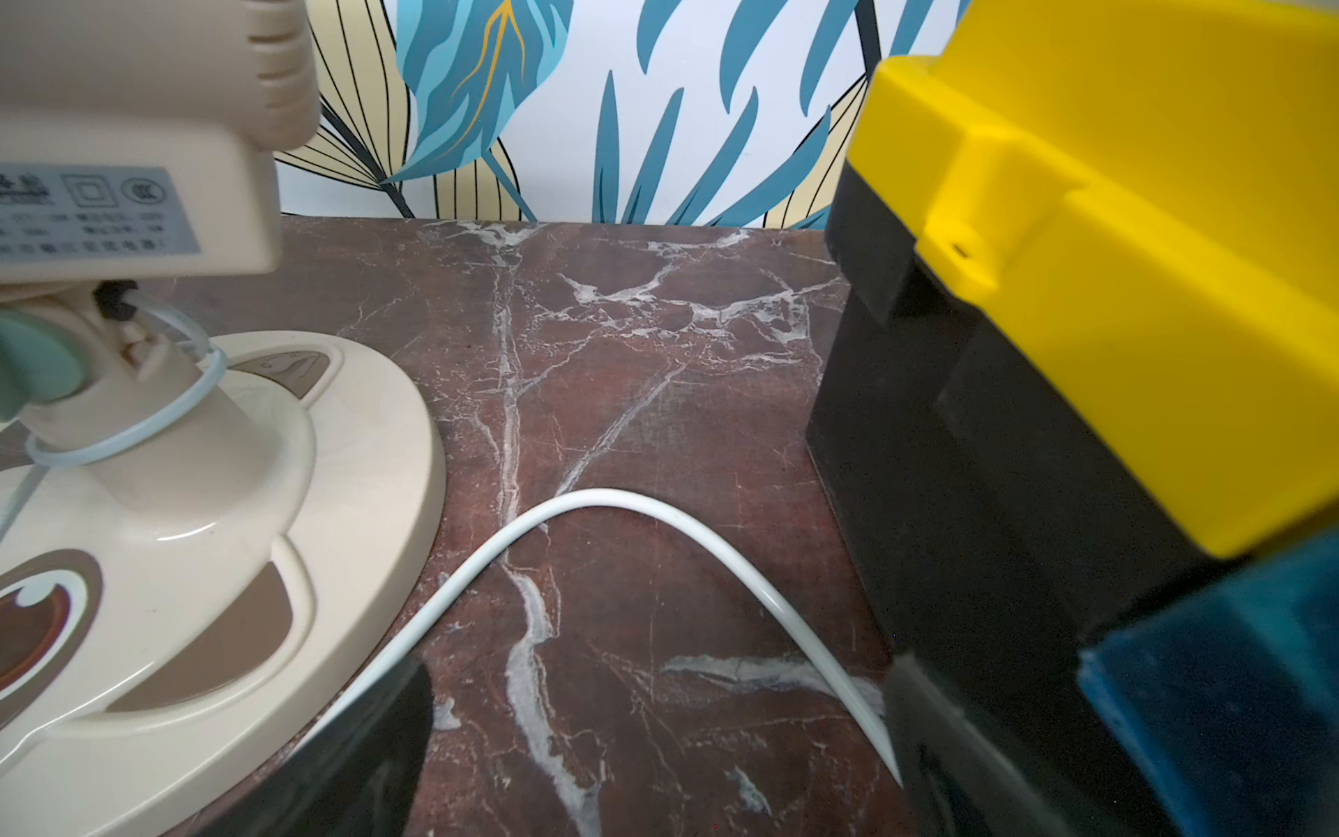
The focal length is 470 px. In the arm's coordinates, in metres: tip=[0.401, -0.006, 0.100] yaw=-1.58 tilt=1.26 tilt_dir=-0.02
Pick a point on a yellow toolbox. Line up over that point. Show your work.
Yellow toolbox: pixel (1087, 327)
Going straight down, the gripper lands at: (651, 776)
Gap right in the picture ≈ 0.071 m
Gap up in the picture ≈ 0.036 m
Picture right, in the arm's axes = (cos(yaw), sin(yaw)) = (cos(-1.58), sin(-1.58)) = (-0.009, -1.000)
Picture up, in the arm's axes = (-sin(yaw), cos(yaw)) = (1.000, -0.009)
Move = gap right × picture right + gap up × picture up = 0.071 × (-0.009, -1.000) + 0.036 × (1.000, -0.009) = (0.035, -0.071) m
Target = tip + move = (0.401, -0.006) + (0.035, -0.071) = (0.436, -0.077) m
Distance to move = √(0.035² + (-0.071)²) = 0.079 m
Lined up before moving (within 0.02 m)? 0.079 ≥ 0.02, so no
